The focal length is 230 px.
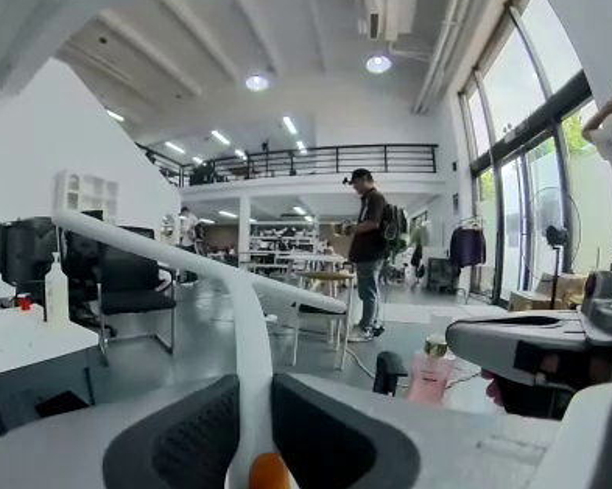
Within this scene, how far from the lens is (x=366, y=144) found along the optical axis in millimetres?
5753

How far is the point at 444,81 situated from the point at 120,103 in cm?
870.3

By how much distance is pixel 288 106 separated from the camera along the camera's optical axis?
6065 mm

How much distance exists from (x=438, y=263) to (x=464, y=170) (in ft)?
6.673

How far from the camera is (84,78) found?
146.13 inches

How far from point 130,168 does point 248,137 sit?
4311 millimetres

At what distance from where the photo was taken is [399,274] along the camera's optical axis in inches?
248.65

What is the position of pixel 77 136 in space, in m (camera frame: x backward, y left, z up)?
(-2.271, 3.230, 1.674)

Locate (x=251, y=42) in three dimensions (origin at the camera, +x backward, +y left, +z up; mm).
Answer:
(-4741, 1111, 5033)

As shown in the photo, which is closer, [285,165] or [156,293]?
[156,293]

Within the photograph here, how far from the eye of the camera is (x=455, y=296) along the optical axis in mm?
4290

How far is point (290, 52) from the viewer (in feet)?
16.651

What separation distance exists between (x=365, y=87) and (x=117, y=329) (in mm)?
7148

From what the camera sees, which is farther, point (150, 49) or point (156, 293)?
point (150, 49)

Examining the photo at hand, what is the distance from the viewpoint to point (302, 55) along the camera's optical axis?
17.083 ft

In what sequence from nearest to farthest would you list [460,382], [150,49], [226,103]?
[460,382] → [150,49] → [226,103]

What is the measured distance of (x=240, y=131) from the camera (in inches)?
270.21

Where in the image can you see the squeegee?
(245, 337)
